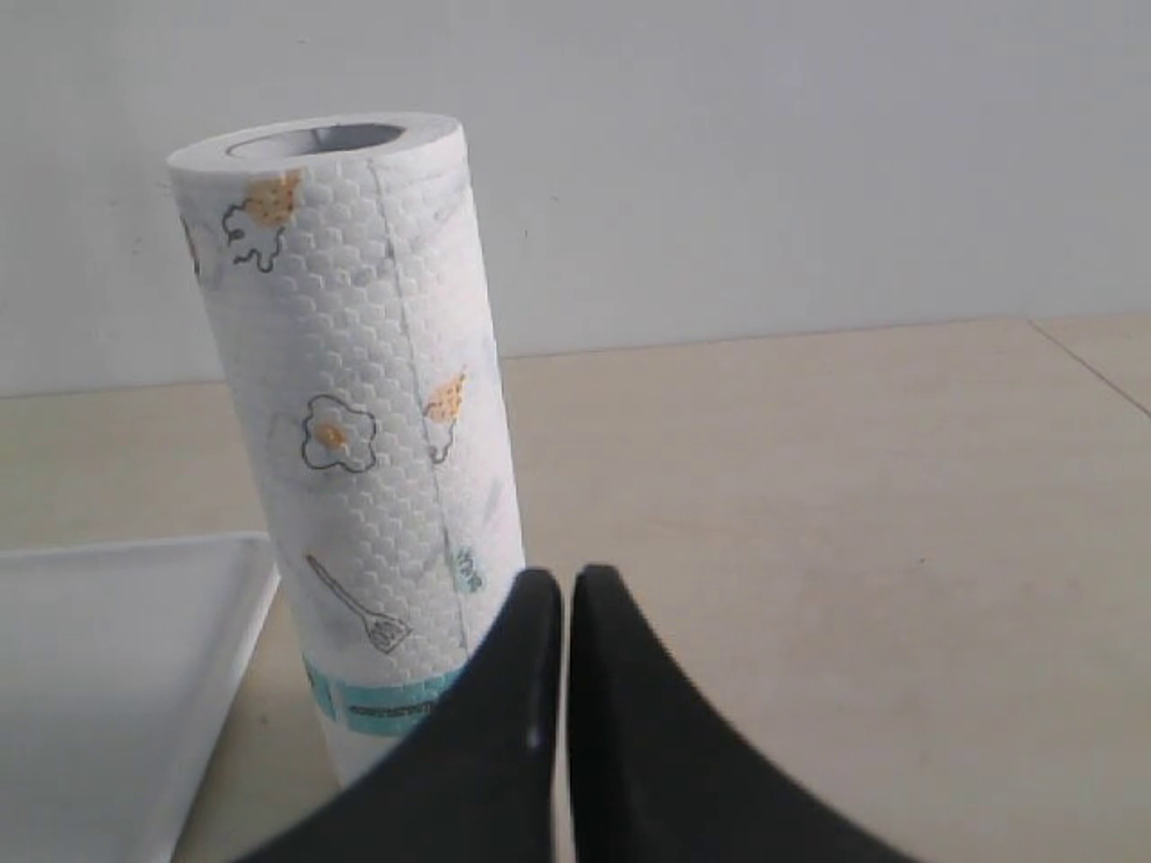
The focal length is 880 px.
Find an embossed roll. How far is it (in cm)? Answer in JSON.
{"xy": [333, 238], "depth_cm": 22.2}
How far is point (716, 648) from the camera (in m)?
0.402
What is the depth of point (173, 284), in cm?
67.9
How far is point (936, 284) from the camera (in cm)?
68.9
